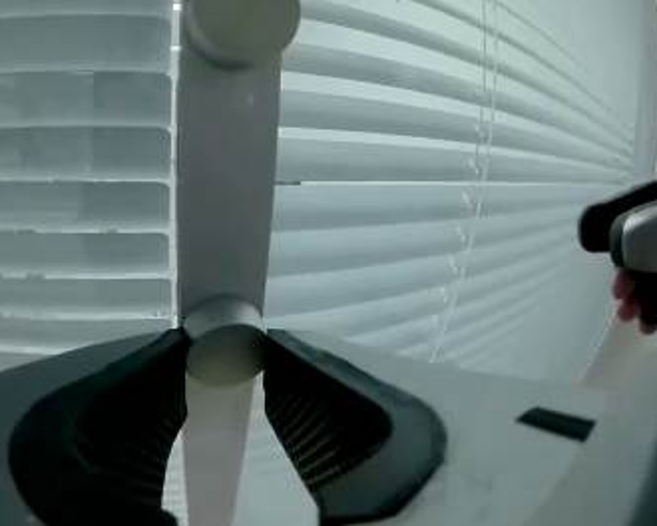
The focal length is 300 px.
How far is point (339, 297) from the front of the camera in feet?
0.611

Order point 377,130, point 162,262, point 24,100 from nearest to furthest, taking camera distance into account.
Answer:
point 24,100 → point 162,262 → point 377,130

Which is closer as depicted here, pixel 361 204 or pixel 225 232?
pixel 225 232

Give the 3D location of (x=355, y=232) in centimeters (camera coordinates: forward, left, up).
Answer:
(17.2, -1.5, 1.7)

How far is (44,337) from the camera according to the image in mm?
100

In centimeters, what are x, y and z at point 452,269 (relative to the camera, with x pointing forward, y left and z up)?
(24.0, -9.4, -0.7)

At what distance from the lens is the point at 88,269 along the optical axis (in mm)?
99

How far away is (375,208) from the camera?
0.173 m

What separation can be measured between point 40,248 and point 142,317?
0.056 m

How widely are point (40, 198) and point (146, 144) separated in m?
0.048

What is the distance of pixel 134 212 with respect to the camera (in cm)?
10.0

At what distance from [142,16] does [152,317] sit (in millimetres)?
130

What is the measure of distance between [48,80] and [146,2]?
0.048 meters

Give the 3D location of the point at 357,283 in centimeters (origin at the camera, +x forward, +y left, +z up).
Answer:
(19.0, -1.7, -1.2)

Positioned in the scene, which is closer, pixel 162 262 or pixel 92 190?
pixel 92 190

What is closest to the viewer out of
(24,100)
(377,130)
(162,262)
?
(24,100)

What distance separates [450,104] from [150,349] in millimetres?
201

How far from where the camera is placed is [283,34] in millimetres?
69

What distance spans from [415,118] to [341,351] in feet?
0.441

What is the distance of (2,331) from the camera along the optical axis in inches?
3.45

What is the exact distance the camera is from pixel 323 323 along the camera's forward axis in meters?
0.189

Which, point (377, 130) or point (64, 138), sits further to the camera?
point (377, 130)

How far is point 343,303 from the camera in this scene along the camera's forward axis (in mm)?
190
